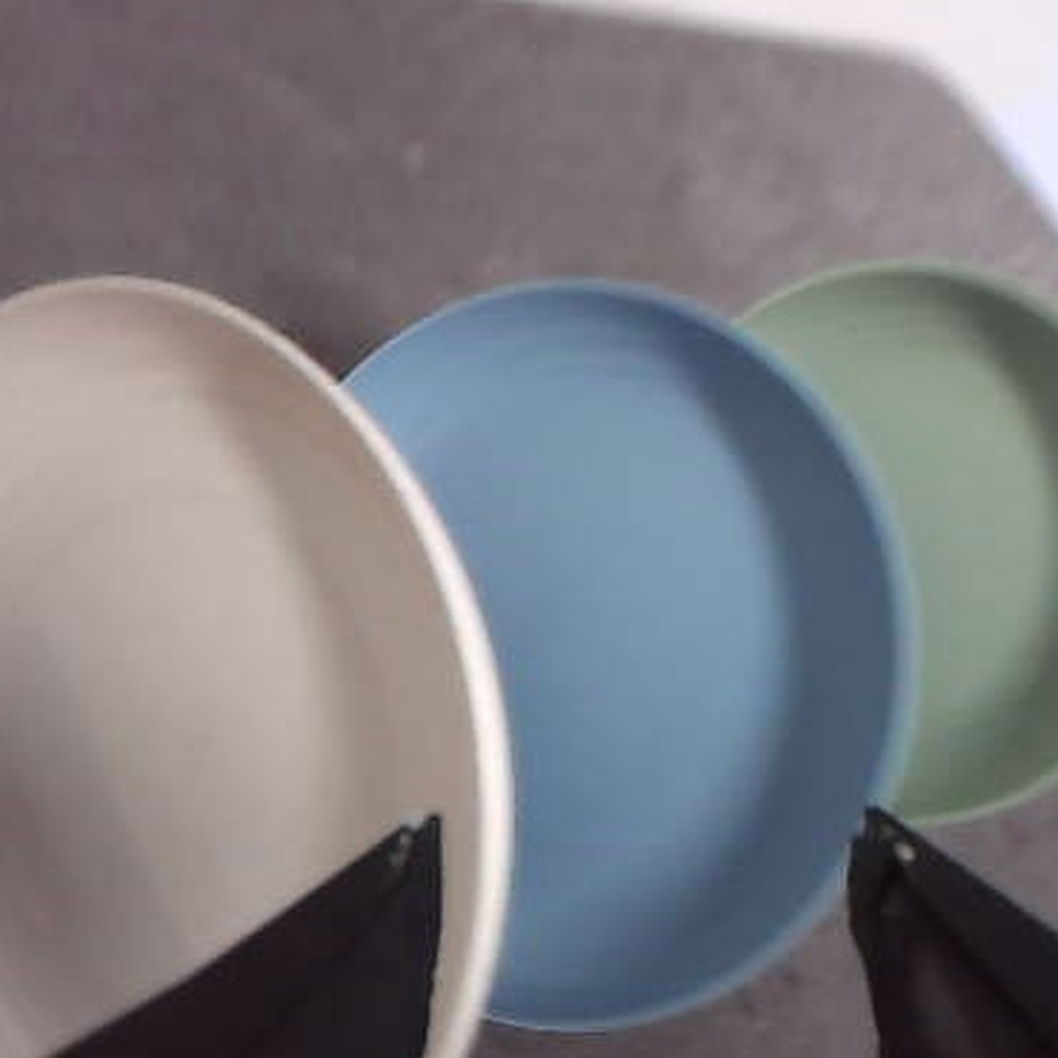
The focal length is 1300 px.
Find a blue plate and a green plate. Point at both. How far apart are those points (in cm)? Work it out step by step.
Blue plate: pixel (670, 527), depth ≈ 36.4 cm
Green plate: pixel (1007, 436), depth ≈ 45.8 cm
Gap across the image ≈ 12.6 cm
Depth gap = 45.8 − 36.4 = 9.4 cm
Distance = √(gap across the image² + depth gap²) = √(12.6² + 9.4²) = 15.7 cm
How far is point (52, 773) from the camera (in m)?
0.299
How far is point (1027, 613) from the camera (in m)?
0.448
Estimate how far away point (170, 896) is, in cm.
28.7
